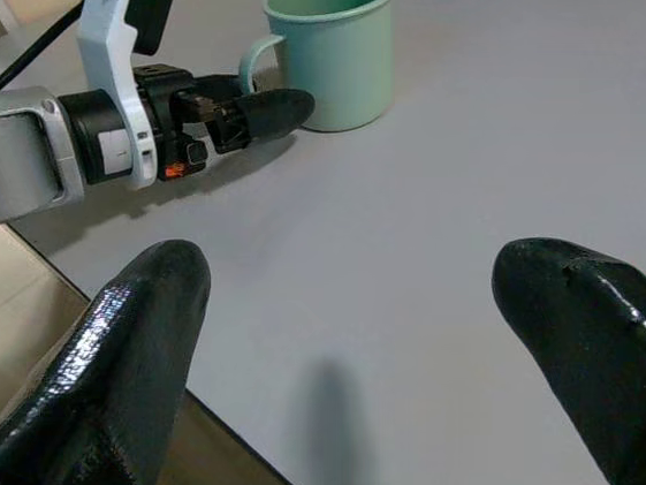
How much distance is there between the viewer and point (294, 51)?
0.288m

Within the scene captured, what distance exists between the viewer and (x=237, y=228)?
26.5cm

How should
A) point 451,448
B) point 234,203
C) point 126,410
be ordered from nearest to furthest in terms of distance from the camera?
point 126,410 < point 451,448 < point 234,203

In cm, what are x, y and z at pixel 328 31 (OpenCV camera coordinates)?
(0.3, -12.5, 27.2)

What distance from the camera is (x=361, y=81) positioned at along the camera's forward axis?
300mm

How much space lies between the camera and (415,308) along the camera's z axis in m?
0.210

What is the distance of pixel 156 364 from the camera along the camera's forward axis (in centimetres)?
7.3

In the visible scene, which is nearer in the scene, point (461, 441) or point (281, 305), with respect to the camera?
point (461, 441)

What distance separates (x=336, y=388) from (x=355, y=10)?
208mm

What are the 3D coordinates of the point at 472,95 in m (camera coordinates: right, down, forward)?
(0.106, -0.104, 0.325)

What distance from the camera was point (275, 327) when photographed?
21.6 centimetres

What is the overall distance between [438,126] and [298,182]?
0.101 m

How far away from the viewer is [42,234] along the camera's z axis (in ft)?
0.941

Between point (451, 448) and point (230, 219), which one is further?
point (230, 219)

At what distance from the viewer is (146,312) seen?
71 millimetres

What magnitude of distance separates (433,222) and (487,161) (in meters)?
0.060

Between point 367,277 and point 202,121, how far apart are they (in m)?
0.118

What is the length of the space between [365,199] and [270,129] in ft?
0.228

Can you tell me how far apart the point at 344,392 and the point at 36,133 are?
0.585 ft

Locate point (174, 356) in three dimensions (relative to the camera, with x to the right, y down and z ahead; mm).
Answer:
(-25, 20, 80)

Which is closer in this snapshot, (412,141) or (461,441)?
(461,441)

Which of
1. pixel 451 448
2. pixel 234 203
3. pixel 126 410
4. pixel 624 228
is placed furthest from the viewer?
pixel 234 203

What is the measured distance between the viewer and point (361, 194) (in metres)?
0.269
